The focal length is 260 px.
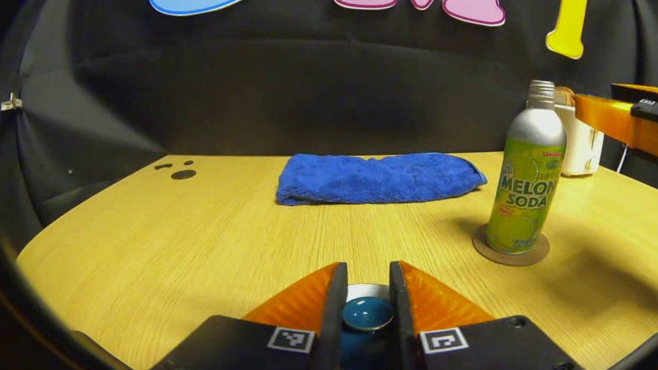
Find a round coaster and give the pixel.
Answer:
(509, 259)

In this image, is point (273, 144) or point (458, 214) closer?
point (458, 214)

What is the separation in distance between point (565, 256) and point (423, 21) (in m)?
0.50

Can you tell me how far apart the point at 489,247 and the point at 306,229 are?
0.705ft

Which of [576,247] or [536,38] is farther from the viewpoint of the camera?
[536,38]

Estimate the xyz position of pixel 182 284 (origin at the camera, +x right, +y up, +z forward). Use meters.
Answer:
(-0.144, -0.113, 0.207)

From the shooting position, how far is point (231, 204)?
1.236ft

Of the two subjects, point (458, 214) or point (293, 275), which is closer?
point (293, 275)

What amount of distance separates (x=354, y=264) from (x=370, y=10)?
0.46m

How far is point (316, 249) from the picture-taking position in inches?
10.81

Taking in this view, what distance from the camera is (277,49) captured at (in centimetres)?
41.7

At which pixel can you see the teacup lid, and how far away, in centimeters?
[367,315], 10.3 centimeters

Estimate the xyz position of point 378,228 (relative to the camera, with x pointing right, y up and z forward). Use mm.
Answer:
(59, -61, 310)

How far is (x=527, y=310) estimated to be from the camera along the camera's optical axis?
14.8 cm

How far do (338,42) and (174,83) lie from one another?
36.2 centimetres

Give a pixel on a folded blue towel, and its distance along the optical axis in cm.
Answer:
(378, 177), 40.1 cm

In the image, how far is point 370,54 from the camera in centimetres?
42.4

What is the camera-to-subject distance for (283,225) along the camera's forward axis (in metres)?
0.32

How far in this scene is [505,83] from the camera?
1.445 feet

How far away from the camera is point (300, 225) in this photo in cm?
32.5

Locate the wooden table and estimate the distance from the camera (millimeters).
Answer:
(191, 239), 281 millimeters

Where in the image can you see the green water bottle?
[526, 182]
